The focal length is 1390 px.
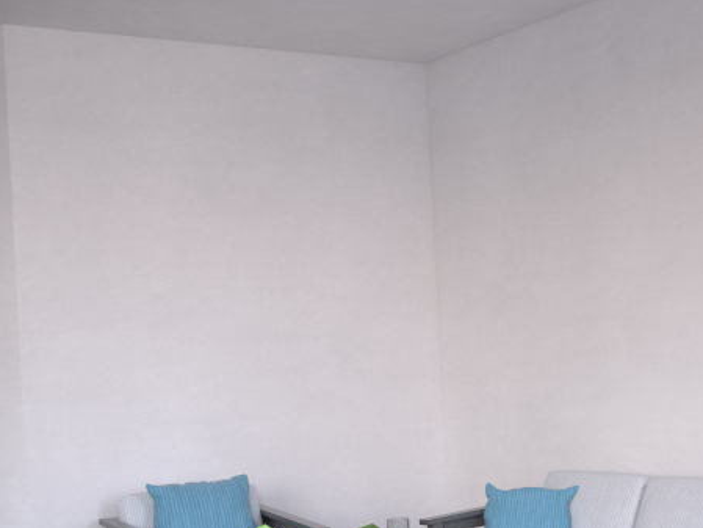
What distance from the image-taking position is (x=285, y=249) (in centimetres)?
702

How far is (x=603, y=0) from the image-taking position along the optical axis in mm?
6357

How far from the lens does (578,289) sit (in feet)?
21.3

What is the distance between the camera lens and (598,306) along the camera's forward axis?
636 centimetres

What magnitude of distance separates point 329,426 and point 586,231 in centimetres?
167

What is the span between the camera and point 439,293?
7460 mm

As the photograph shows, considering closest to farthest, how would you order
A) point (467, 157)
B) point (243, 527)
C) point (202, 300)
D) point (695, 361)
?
point (695, 361), point (243, 527), point (202, 300), point (467, 157)

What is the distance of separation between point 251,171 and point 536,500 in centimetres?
218

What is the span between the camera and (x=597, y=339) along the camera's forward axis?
6370 millimetres

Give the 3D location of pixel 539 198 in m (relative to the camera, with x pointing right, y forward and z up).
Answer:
(0.91, 6.74, 0.32)

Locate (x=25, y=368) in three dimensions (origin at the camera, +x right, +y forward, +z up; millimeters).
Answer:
(-1464, 6279, -474)

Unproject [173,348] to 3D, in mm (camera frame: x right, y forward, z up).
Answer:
(-852, 6656, -406)

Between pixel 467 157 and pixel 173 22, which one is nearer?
pixel 173 22

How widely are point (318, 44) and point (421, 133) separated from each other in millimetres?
830

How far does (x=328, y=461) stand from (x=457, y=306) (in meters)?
1.07

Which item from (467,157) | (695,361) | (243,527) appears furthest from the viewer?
(467,157)

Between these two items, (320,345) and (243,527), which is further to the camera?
(320,345)

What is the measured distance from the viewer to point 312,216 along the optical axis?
7122 millimetres

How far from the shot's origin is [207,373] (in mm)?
6736

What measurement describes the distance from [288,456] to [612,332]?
5.78 feet

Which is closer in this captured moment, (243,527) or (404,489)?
(243,527)

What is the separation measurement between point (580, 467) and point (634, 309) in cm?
84

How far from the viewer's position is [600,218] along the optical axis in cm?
636
